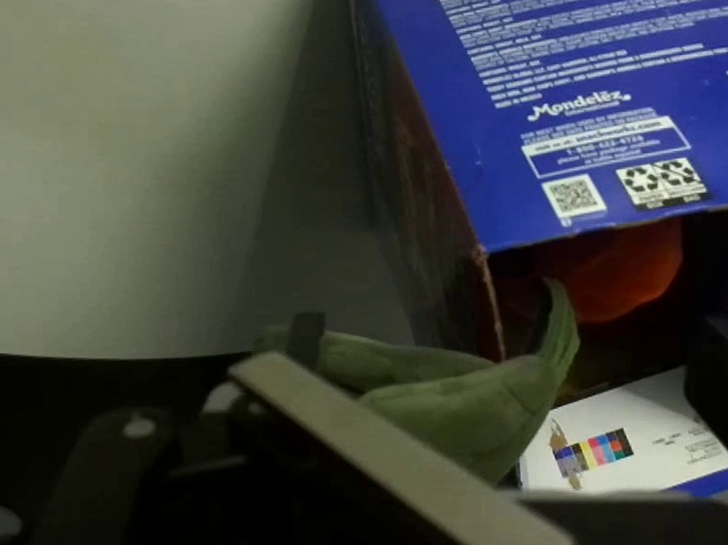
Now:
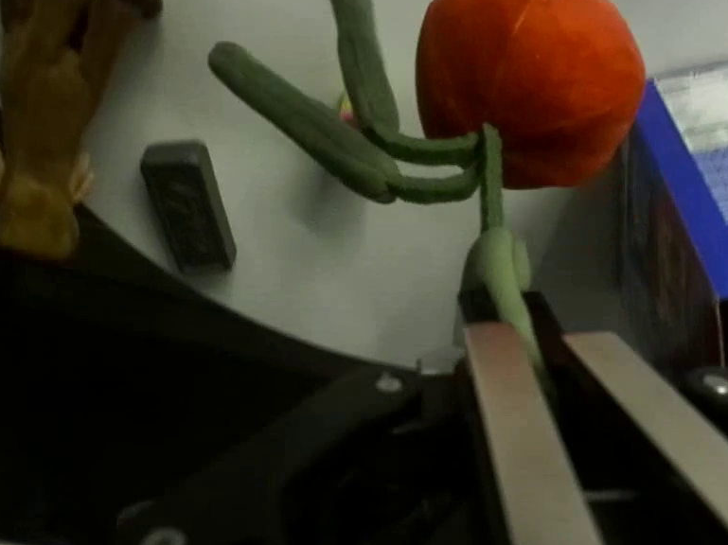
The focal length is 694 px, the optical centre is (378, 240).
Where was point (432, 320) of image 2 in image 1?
[120, 286]
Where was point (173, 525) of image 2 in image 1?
on the gripper
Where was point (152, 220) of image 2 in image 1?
out of view
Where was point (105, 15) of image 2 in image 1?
out of view
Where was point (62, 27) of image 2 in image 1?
out of view
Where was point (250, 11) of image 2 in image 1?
out of view
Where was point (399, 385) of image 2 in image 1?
on the gripper
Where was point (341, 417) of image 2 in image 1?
on the gripper
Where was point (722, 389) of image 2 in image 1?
on the gripper
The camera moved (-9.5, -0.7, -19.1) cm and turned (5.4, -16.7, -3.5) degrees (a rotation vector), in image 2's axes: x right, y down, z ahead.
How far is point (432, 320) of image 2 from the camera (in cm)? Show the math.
Match in image 1: (120, 286)
Lens distortion: small
Corrected for the turn = (120, 286) rotated by (-5.4, 16.7, 3.5) degrees = (328, 339)
Disparity in x = 328 - 432 = -104 px
Pixels from centre = 328 - 378 = -50 px
Depth = (focal length · move right - pixels from centre · move ahead) / disparity = (694 · (-9.5) - (-50) · (-19.1)) / (-104) = (-6593 - 955) / (-104) = -7548 / (-104) = 72.6 cm
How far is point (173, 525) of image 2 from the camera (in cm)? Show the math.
Match in image 1: it moves with the camera, so can't triangulate
Estimated depth ≈ 8.4 cm
